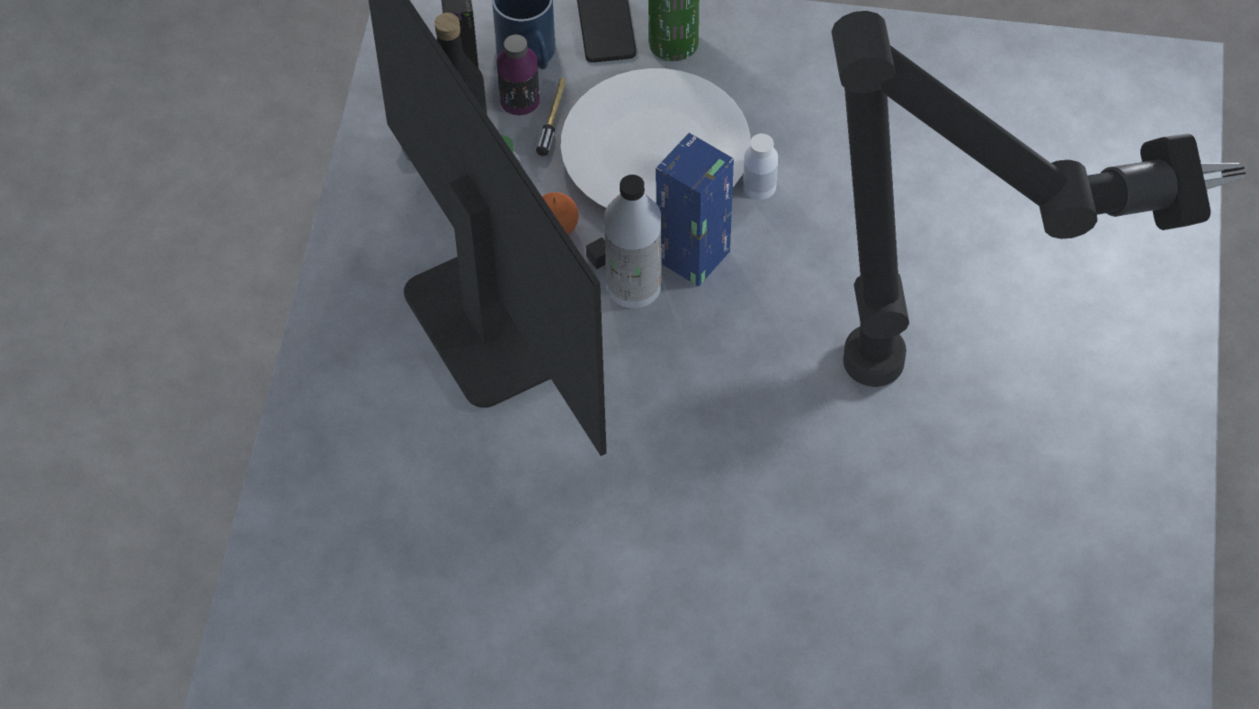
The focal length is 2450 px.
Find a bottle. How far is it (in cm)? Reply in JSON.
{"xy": [518, 76], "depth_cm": 320.8}
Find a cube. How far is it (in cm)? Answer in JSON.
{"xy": [596, 253], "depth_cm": 312.0}
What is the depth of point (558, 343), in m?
2.83
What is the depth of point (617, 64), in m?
3.32
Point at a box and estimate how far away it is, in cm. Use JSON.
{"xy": [694, 208], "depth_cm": 298.7}
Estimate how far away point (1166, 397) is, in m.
3.02
